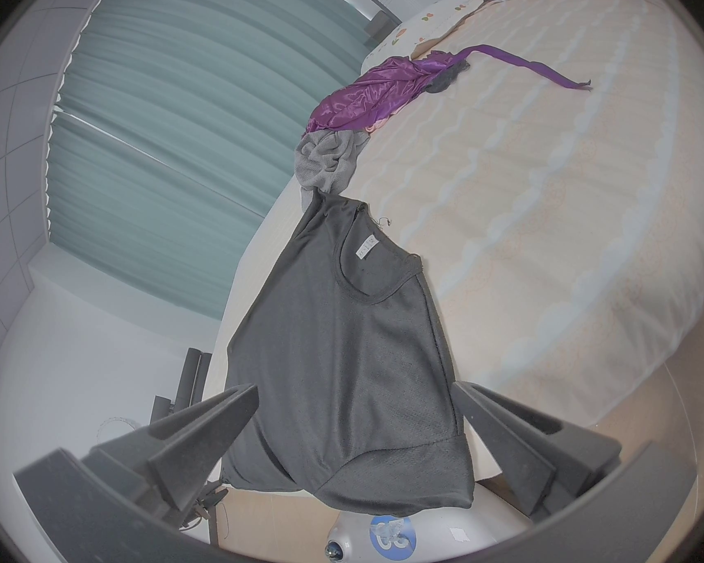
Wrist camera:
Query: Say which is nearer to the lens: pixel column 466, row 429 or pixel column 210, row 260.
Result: From the camera's viewpoint, the closer of pixel column 466, row 429 and pixel column 210, row 260 is pixel column 466, row 429.
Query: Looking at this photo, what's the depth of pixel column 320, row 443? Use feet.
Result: From where the picture was taken, pixel column 320, row 443 is about 0.6 ft away.
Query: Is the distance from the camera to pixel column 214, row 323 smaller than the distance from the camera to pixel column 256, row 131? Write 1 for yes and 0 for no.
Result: 0
